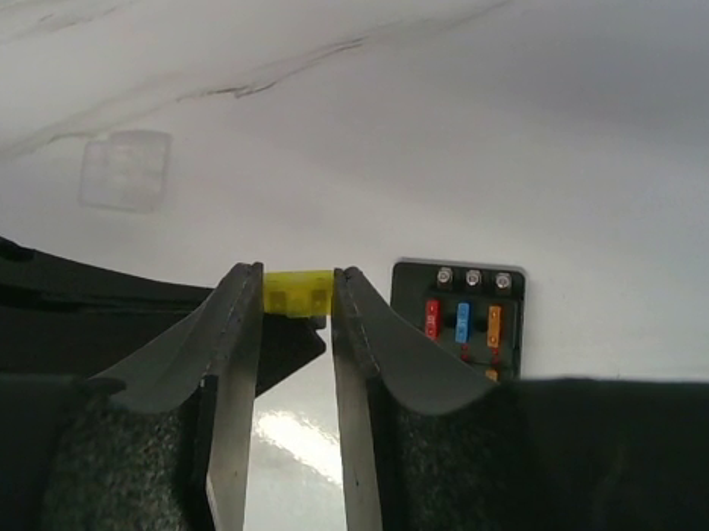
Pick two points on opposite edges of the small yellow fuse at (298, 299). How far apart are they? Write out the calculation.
Real size ≈ 1.1 cm
Edges: (298, 270), (298, 317)
Size in the image = 317 − 270 = 47 px
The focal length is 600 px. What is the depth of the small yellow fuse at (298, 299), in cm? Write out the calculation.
Depth = focal length × real size ÷ size in the image = 600 × 1.1 ÷ 47 = 14.0 cm
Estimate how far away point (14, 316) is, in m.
0.134
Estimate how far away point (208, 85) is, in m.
0.415
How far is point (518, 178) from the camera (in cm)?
31.5
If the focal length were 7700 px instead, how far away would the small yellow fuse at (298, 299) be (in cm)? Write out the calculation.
Depth = focal length × real size ÷ size in the image = 7700 × 1.1 ÷ 47 = 180.2 cm
